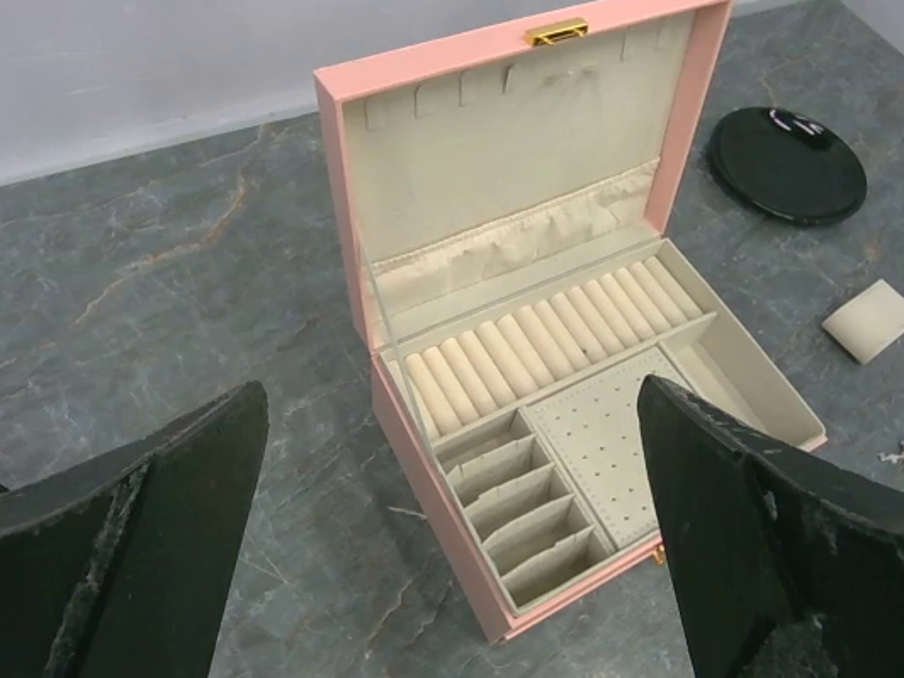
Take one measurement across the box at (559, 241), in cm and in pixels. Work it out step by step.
True size ≈ 28.4 cm
Endpoints: (513, 20), (628, 566)
Size in the image = sqrt((628 - 513)^2 + (566 - 20)^2) = 558 px
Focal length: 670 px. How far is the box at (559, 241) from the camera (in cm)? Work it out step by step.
Depth = focal length * true size / size in the image = 670 * 28.4 / 558 = 34.1 cm
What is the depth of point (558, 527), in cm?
37.9
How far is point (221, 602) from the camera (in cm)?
12.1
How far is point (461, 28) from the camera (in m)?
0.661
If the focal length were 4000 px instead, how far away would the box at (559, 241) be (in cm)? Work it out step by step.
Depth = focal length * true size / size in the image = 4000 * 28.4 / 558 = 203.6 cm
